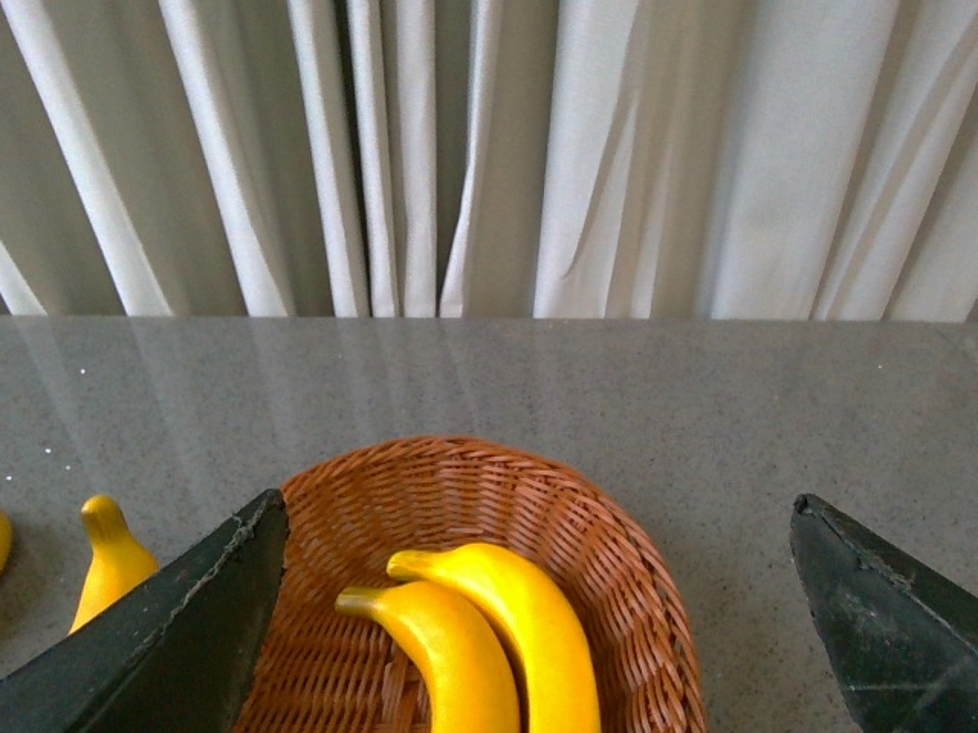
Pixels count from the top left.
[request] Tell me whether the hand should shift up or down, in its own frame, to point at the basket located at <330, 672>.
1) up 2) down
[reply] 2)
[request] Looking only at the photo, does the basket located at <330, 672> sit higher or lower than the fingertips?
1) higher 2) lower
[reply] 2)
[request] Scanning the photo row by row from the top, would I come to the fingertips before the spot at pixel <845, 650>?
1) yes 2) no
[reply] 1)
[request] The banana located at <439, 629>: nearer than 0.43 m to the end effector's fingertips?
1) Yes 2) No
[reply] 1)
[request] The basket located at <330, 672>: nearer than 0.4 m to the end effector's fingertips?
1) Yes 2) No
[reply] 1)
